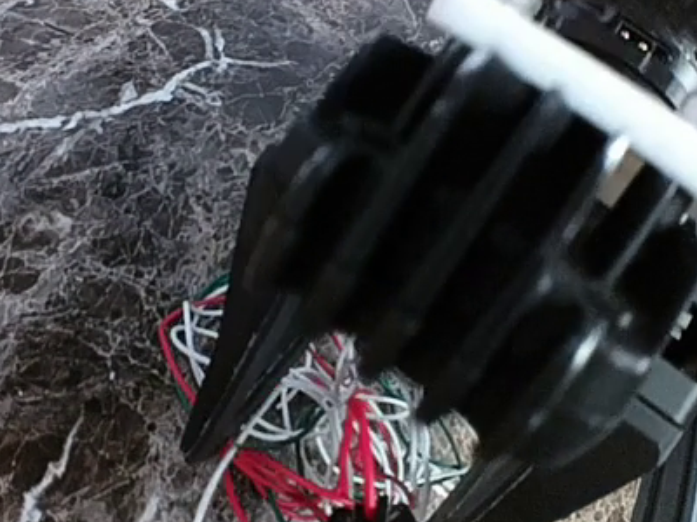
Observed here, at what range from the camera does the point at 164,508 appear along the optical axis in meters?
0.178

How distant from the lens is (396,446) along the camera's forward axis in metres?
0.233

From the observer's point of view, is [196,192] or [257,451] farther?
[196,192]

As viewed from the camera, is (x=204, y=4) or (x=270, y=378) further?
(x=204, y=4)

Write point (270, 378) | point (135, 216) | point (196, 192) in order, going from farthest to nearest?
point (196, 192), point (135, 216), point (270, 378)

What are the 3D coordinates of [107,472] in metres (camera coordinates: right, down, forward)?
(-0.077, 0.069, 0.174)

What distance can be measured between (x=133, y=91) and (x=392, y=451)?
0.190 m

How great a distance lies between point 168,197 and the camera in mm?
235

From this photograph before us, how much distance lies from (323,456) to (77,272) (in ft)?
0.368

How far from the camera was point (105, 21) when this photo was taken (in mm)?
259

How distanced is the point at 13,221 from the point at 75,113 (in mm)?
59

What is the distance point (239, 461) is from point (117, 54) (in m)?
0.188

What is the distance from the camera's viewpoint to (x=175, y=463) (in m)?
0.187

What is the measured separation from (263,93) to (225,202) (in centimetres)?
7.5

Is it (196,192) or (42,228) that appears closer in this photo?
(42,228)

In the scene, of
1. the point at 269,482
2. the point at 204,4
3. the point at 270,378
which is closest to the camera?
the point at 270,378

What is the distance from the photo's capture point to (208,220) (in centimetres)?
24.0

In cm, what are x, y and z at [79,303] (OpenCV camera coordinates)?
(-9.4, 1.6, 19.5)

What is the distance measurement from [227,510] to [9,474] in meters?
0.073

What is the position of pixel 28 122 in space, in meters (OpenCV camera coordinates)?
(-0.130, -0.054, 0.213)

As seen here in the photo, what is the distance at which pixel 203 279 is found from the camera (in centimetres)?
22.7

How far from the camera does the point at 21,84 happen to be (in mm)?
219

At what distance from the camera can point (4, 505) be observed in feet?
0.496
